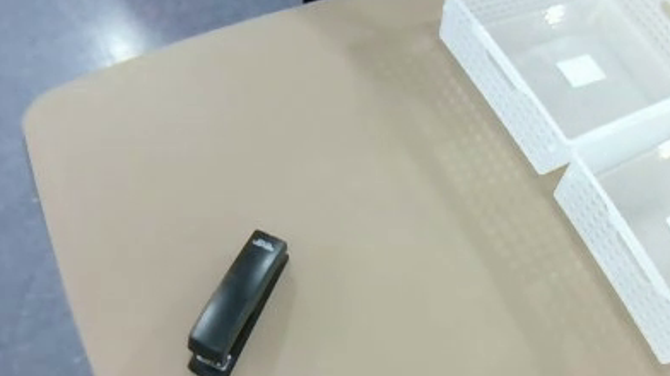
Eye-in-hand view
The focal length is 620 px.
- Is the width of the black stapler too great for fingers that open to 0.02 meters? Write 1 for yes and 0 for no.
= 1
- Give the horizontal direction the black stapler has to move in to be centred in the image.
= right
